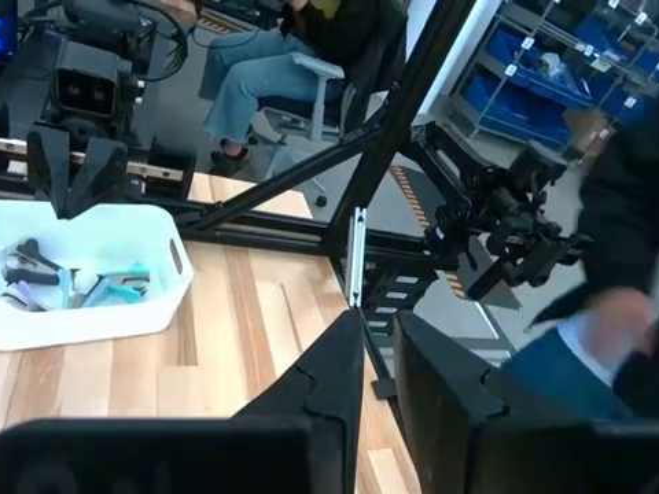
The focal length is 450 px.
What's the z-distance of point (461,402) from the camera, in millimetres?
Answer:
roughly 62 mm
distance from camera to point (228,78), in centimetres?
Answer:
roughly 198.9 cm
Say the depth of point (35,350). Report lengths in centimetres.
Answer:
roughly 43.8 cm
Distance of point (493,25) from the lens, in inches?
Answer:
roughly 187.5 in
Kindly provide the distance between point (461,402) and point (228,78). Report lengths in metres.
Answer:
roughly 2.127 m
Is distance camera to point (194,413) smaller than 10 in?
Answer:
no
